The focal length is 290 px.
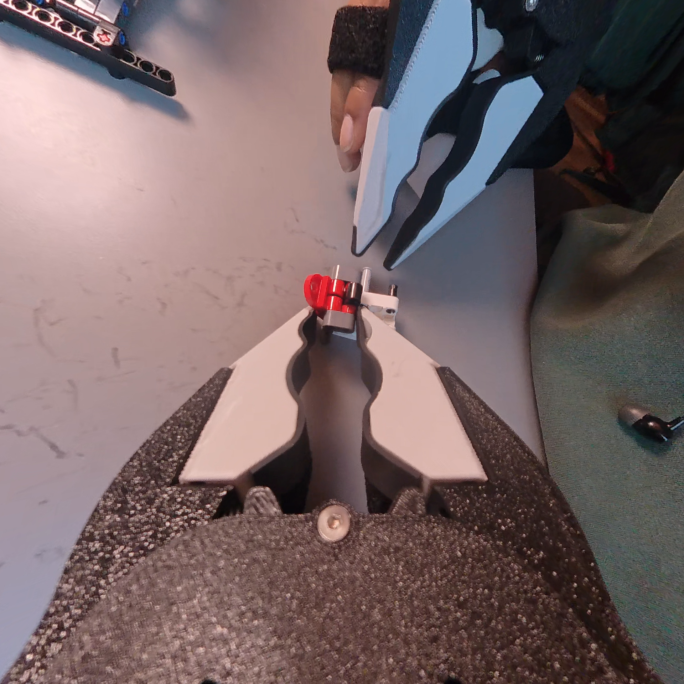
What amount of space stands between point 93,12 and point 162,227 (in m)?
0.109

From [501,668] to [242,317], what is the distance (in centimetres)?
13.8

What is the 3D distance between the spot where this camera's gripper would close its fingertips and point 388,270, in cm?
4.5

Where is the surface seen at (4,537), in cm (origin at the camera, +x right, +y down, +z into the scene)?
(-11.5, 6.6, 9.8)

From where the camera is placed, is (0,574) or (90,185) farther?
(90,185)

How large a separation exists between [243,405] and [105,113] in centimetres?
16.6

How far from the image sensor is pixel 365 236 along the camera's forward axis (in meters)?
0.153

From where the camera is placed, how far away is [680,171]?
1.008 meters

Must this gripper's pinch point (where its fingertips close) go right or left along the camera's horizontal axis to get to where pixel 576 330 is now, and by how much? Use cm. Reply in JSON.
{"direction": "right", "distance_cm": 15.0}

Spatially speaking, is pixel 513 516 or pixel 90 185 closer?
pixel 513 516

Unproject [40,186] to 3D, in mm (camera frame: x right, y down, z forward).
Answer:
(-129, -67, 123)

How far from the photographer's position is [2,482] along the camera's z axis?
0.100 meters

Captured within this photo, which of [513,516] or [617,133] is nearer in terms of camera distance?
[513,516]

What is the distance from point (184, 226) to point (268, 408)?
0.372 feet

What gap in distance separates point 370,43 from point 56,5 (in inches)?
5.54

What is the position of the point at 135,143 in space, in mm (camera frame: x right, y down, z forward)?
(-102, -98, 142)

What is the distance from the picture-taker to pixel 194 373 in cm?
13.0

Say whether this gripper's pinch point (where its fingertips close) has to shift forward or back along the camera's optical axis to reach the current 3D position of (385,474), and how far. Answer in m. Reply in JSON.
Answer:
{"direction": "back", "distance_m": 0.080}

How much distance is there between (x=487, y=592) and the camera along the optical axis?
4.4 centimetres

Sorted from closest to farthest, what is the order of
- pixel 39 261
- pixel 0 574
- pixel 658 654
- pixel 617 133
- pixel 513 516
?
pixel 513 516 < pixel 0 574 < pixel 39 261 < pixel 658 654 < pixel 617 133

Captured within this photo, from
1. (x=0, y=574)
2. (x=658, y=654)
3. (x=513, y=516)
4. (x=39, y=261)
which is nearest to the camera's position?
(x=513, y=516)

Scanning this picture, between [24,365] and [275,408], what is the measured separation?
0.106 m

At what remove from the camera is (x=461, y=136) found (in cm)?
14.2

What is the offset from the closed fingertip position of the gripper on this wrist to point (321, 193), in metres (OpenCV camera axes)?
(-0.012, -0.077, 0.024)

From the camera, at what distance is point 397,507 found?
58 millimetres

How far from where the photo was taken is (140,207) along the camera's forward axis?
13.6 centimetres

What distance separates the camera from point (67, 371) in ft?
0.372
